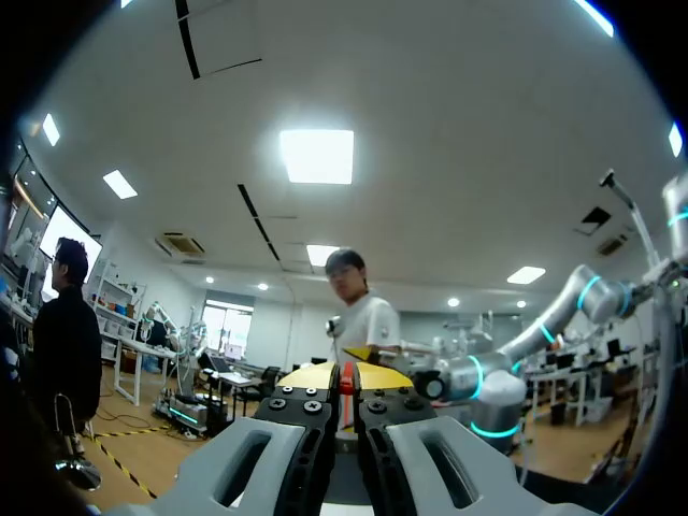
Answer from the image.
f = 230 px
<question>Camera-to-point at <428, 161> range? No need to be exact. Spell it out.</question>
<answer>one hundred seventy-three centimetres</answer>
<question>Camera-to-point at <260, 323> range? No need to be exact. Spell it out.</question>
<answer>four hundred eighty-four centimetres</answer>
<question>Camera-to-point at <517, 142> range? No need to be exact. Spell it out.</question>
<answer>one hundred thirty-one centimetres</answer>
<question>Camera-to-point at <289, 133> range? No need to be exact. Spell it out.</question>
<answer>one hundred fifty-one centimetres</answer>
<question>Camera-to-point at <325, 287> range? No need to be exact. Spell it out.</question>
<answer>four hundred twenty-four centimetres</answer>
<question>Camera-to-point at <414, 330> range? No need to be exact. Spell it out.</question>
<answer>four hundred seventy-seven centimetres</answer>
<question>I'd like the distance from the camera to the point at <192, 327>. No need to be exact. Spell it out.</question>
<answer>two hundred fifty-seven centimetres</answer>
